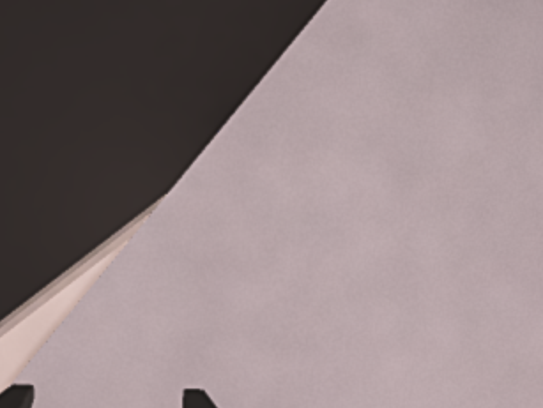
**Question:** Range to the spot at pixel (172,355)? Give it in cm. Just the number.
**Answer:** 15.1

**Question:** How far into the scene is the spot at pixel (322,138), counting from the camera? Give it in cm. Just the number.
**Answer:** 16.0

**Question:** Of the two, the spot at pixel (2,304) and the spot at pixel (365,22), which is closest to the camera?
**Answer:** spot at pixel (365,22)

